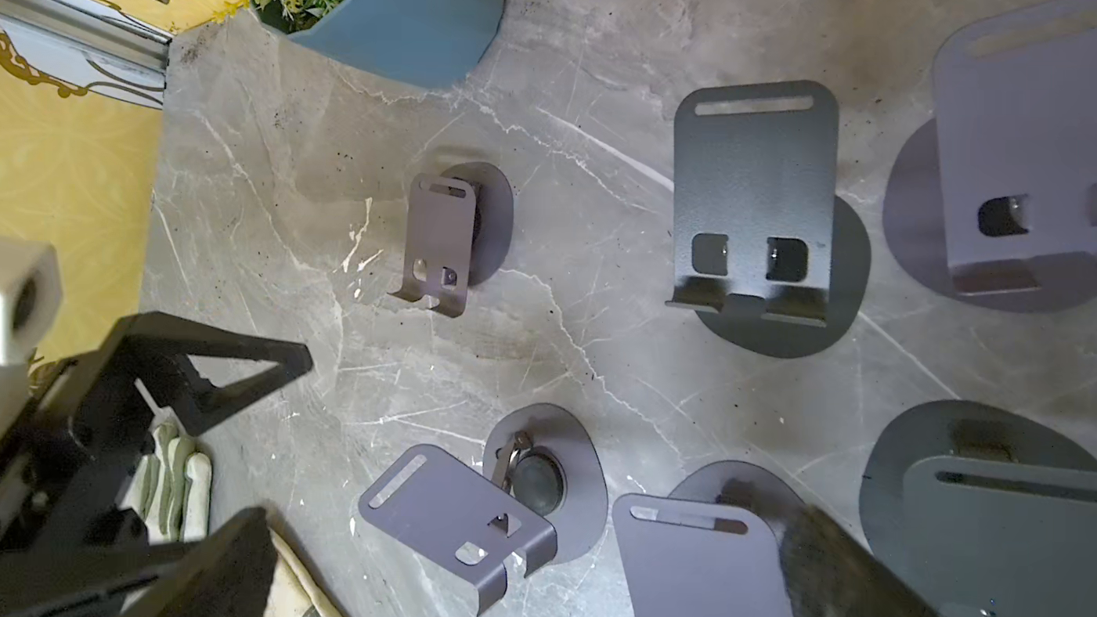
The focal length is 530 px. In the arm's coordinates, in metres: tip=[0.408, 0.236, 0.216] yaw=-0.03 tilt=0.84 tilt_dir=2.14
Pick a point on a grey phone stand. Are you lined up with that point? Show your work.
Grey phone stand: at (488, 510)
Spot straight below the gripper: (739, 421)
Offset right in the image ≈ -0.099 m
Offset up in the image ≈ -0.037 m
Image right, in the arm's axes = (cos(yaw), sin(yaw)) = (cos(-0.03), sin(-0.03)) = (1.000, -0.030)
Image up, in the arm's axes = (-sin(yaw), cos(yaw)) = (0.030, 1.000)
Move = offset right · image right + offset up · image up = -0.099 · (1.000, -0.030) + (-0.037) · (0.030, 1.000) = (-0.100, -0.034) m
Goal = tip + move = (0.408, 0.236) + (-0.100, -0.034) = (0.308, 0.202) m
Length of the move = √((-0.100)² + (-0.034)²) = 0.106 m
Lined up (within 0.02 m)? 0.106 ≥ 0.02, so no
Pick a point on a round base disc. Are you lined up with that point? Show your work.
Round base disc: at (780, 340)
Spot straight below the gripper: (739, 421)
Offset right in the image ≈ 0.023 m
Offset up in the image ≈ 0.038 m
Image right, in the arm's axes = (cos(yaw), sin(yaw)) = (cos(-0.03), sin(-0.03)) = (1.000, -0.030)
Image up, in the arm's axes = (-sin(yaw), cos(yaw)) = (0.030, 1.000)
Move = offset right · image right + offset up · image up = 0.023 · (1.000, -0.030) + 0.038 · (0.030, 1.000) = (0.024, 0.037) m
Goal = tip + move = (0.408, 0.236) + (0.024, 0.037) = (0.432, 0.273) m
Length of the move = √(0.024² + 0.037²) = 0.044 m
Lined up (within 0.02 m)? 0.044 ≥ 0.02, so no
